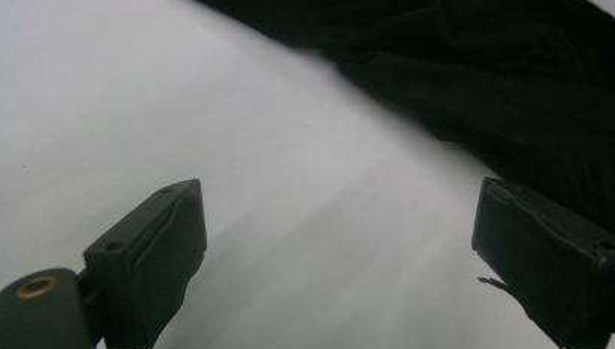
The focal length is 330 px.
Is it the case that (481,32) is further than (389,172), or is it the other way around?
(481,32)

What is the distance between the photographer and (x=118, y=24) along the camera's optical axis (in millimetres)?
165

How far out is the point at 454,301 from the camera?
12.6 cm

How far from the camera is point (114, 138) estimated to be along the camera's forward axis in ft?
0.438

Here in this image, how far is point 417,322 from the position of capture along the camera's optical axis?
4.72 inches

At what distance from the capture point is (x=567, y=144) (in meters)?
0.180

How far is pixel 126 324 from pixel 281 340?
0.060 metres

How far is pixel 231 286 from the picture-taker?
0.375 feet

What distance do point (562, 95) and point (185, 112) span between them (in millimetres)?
220

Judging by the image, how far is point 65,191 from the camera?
120 mm

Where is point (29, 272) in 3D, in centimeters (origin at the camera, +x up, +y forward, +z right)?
(-3.2, 10.5, -9.0)

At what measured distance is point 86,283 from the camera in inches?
2.43

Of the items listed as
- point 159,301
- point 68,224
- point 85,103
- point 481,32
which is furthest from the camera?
point 481,32

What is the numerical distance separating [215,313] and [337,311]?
0.042 m

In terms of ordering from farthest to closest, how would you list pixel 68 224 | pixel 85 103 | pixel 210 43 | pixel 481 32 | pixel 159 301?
pixel 481 32, pixel 210 43, pixel 85 103, pixel 68 224, pixel 159 301

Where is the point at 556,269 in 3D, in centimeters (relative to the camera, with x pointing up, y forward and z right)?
(-2.0, 6.7, 5.1)

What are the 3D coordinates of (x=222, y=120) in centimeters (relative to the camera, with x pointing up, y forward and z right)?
(2.5, 14.8, -3.8)

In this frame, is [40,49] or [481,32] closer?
[40,49]

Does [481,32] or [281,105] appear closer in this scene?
[281,105]

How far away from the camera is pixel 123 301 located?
0.061 metres

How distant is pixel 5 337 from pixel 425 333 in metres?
0.117

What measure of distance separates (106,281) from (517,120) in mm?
203

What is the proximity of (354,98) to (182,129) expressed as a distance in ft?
0.281
